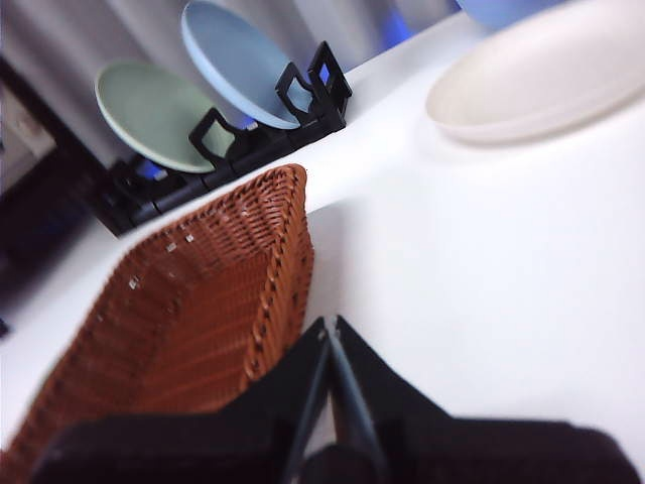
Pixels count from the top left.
Prompt: Say which is more distant from the camera: the spot at pixel (382, 382) or the spot at pixel (273, 103).
Response: The spot at pixel (273, 103) is the farther one.

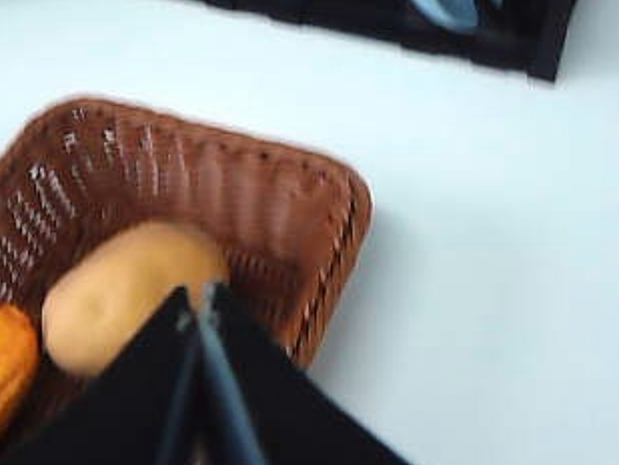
Prompt: Say which is more distant from the camera: the spot at pixel (327, 113) or the spot at pixel (327, 243).
Response: The spot at pixel (327, 113) is the farther one.

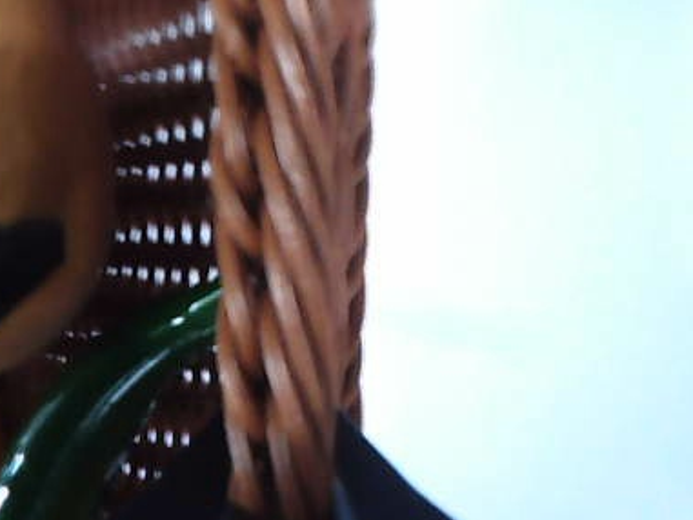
Prompt: Say which is more distant from the camera: the spot at pixel (11, 55) or the spot at pixel (337, 28).
Response: The spot at pixel (11, 55) is the farther one.

